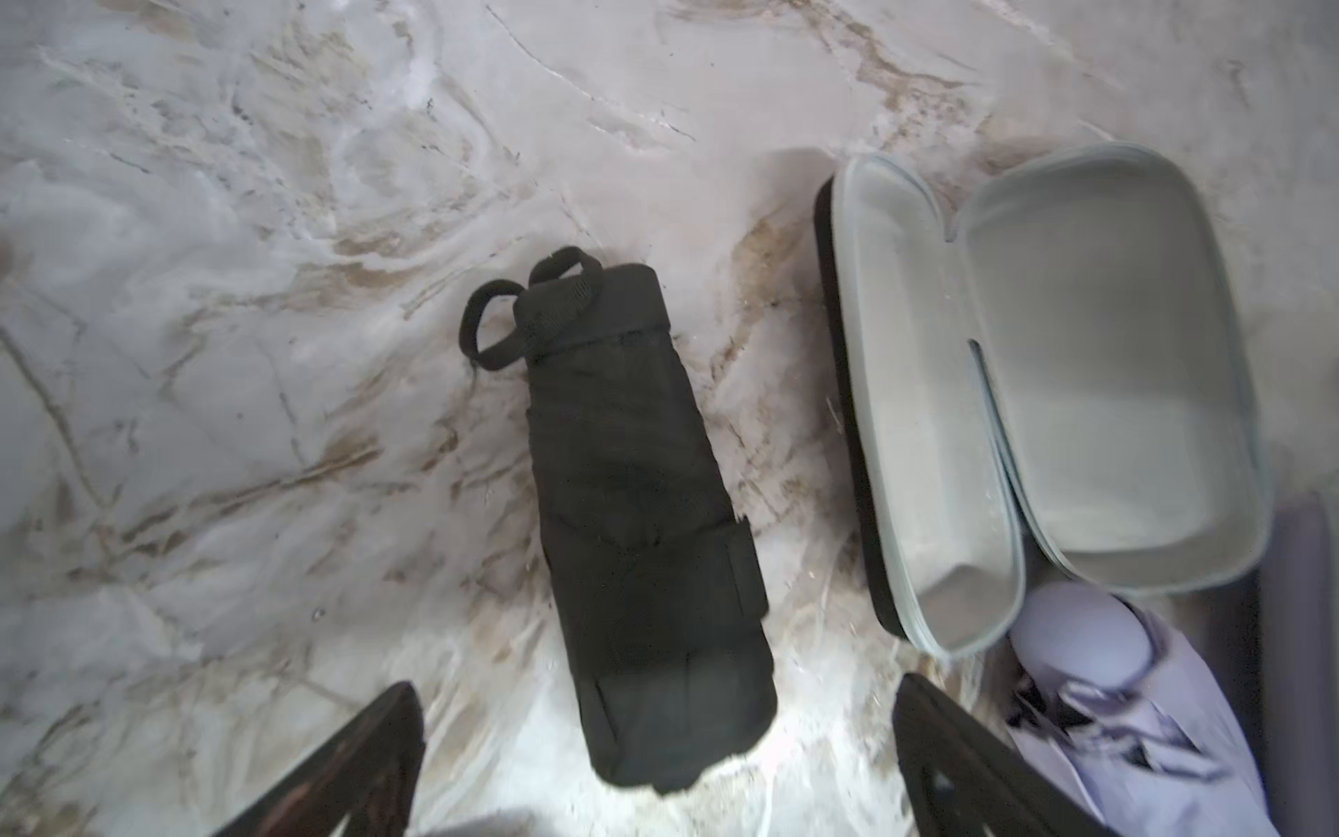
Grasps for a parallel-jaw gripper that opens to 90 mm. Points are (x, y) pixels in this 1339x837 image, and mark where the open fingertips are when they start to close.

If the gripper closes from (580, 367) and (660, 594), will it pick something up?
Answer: No

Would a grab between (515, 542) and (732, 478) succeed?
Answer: Yes

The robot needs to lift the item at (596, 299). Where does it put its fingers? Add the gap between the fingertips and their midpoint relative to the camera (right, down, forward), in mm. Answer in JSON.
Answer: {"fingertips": [[505, 535], [727, 446]], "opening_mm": 87, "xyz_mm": [-14, 18, 173]}

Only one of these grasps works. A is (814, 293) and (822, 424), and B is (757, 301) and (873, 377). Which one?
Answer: B

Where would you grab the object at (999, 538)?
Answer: [[759, 357], [875, 357]]

